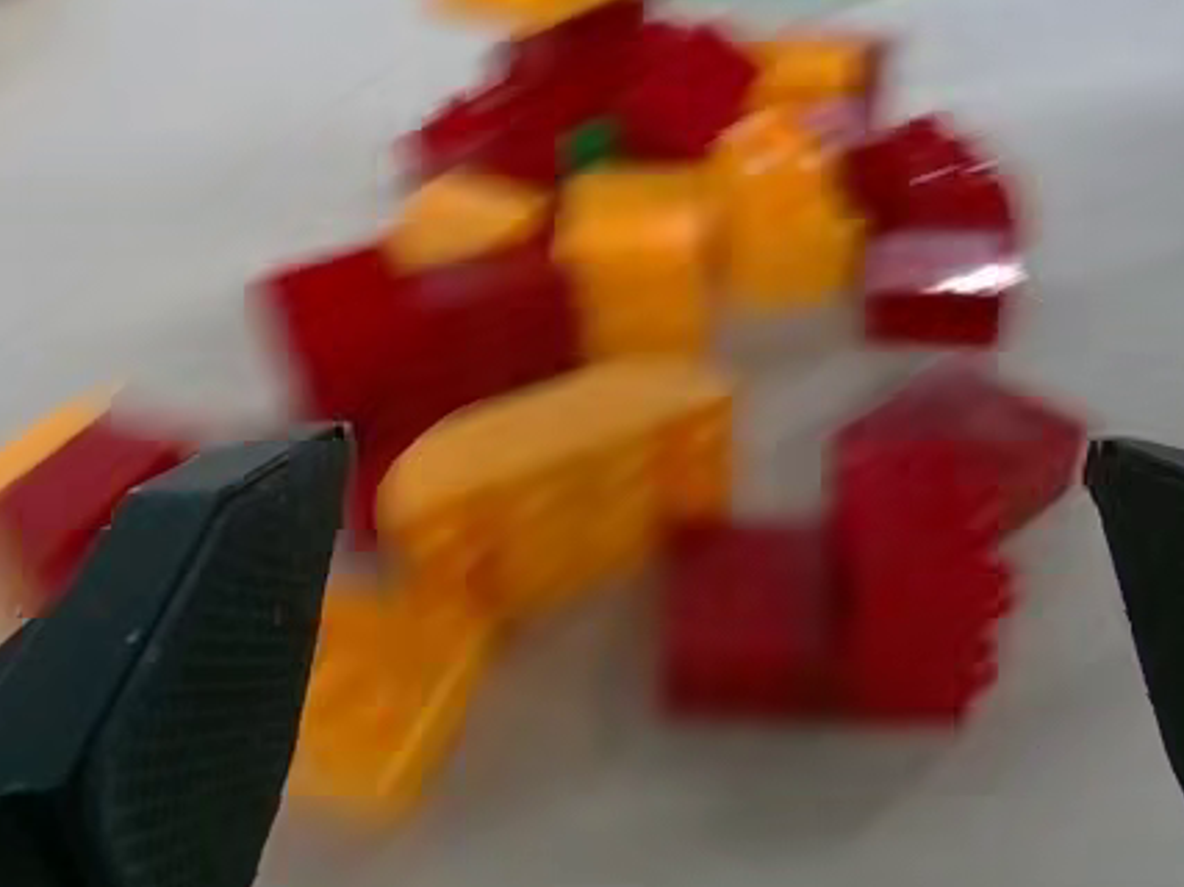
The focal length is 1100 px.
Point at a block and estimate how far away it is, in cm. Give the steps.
Pixel: (536, 494)
Endpoints: (395, 561), (730, 407)
Size in the image = √((730 − 395)² + (561 − 407)²) = 369 px
Physical size ≈ 6.3 cm
Distance from the camera = focal length × physical size / size in the image = 1100 × 6.3 / 369 = 18.8 cm
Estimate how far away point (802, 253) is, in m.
0.26
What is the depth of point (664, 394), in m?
0.19
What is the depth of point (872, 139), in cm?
27.9
